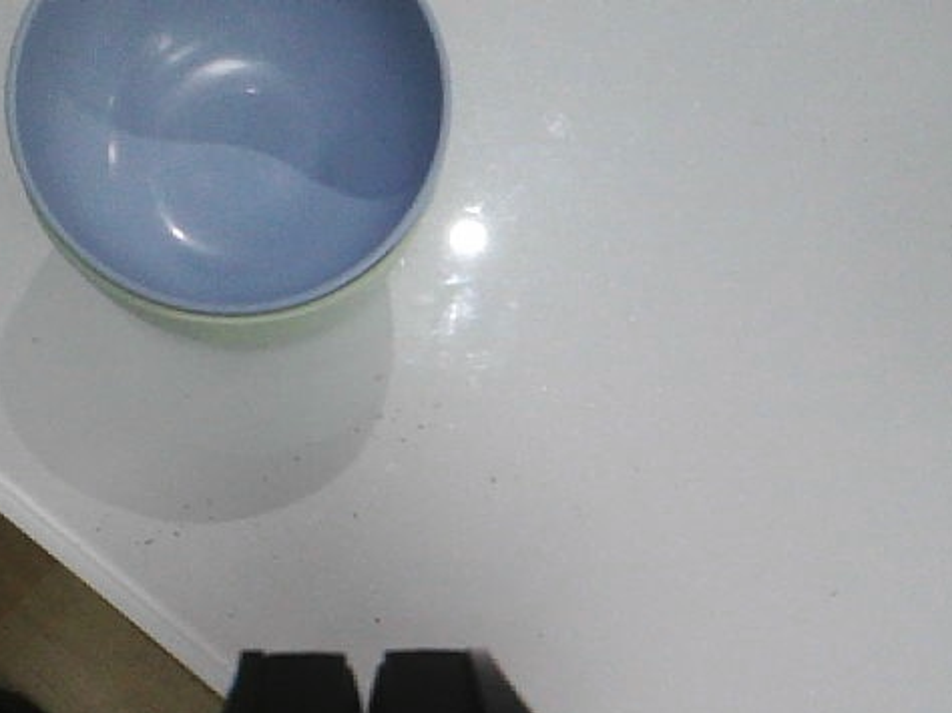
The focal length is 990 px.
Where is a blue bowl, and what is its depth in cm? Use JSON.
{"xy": [225, 155], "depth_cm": 36.2}
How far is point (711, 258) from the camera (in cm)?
37.8
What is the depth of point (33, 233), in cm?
37.1
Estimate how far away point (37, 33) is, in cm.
30.9
